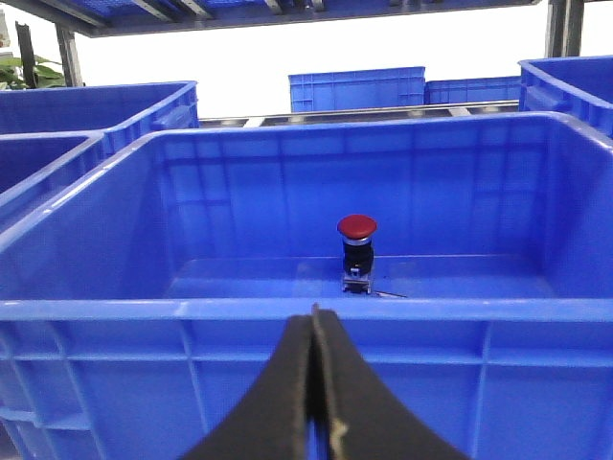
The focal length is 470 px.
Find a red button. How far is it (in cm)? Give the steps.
Pixel: (356, 225)
Endpoints: (337, 227), (376, 227)
Span in the image = 376 − 337 = 39 px
Physical span ≈ 3.9 cm
Distance from the camera = focal length × physical span ÷ span in the image = 470 × 3.9 ÷ 39 = 47.0 cm
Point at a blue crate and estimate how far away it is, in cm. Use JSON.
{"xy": [490, 206], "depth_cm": 50.9}
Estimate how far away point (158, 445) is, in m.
0.262
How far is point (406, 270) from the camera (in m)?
0.520
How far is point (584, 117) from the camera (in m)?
0.530
